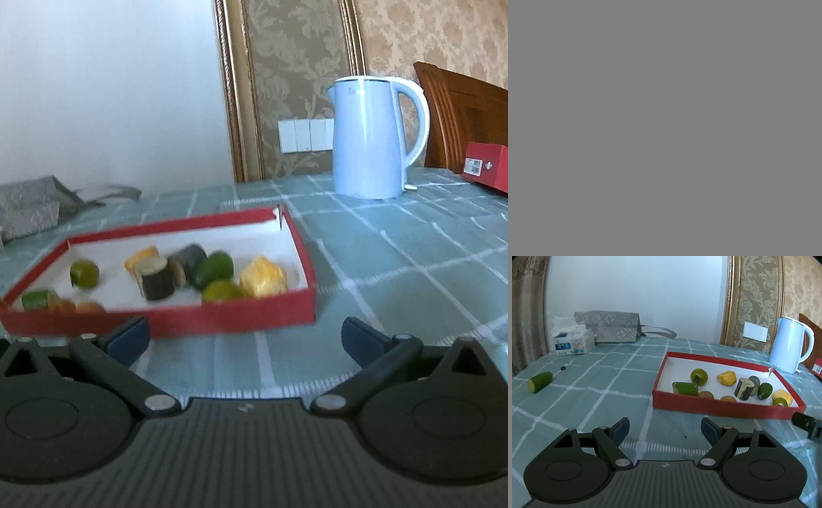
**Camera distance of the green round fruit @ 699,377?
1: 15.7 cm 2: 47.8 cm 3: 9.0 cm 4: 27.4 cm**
4

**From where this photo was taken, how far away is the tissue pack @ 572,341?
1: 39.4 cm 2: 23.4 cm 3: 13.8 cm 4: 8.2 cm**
1

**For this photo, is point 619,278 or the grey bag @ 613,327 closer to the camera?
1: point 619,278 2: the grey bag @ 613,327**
2

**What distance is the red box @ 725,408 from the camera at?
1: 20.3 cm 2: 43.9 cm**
1

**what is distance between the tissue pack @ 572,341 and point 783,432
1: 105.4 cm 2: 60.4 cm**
2

